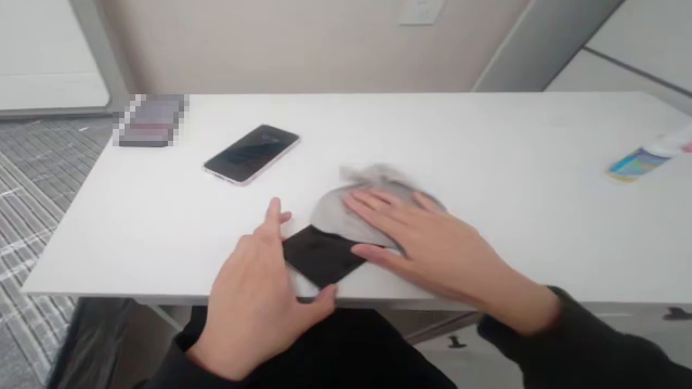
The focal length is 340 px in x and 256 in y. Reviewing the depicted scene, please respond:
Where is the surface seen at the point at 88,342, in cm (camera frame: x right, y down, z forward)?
(-36.5, 28.6, 44.9)

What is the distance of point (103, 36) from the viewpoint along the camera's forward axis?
1.830 ft

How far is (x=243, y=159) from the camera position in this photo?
0.441 m

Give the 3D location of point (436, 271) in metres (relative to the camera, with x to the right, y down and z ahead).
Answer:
(0.072, 0.086, 0.345)

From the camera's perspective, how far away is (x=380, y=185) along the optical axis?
438mm

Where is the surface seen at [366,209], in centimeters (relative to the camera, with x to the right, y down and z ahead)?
(1.9, 2.1, 40.1)

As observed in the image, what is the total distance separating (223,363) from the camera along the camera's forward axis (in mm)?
256

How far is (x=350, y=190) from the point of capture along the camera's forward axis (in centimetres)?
42.6

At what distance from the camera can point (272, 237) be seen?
29.7 cm

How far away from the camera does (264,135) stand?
1.566ft

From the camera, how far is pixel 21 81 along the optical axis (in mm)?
577

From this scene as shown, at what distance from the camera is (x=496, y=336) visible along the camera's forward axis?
34.5 cm

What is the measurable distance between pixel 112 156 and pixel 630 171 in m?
0.653
